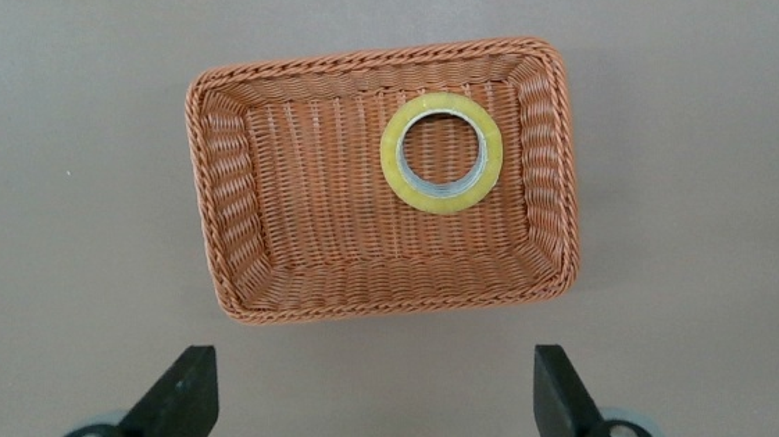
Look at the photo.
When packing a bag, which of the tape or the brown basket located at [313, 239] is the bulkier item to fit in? the brown basket
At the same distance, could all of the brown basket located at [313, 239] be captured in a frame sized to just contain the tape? no
